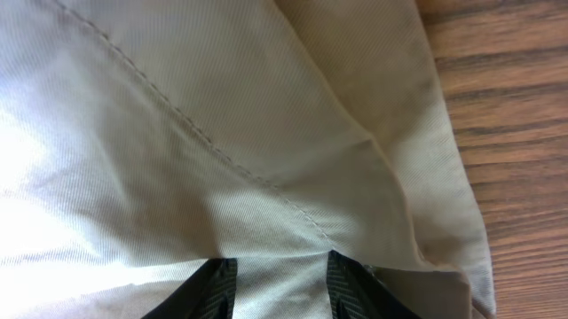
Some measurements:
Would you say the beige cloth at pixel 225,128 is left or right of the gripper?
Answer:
left
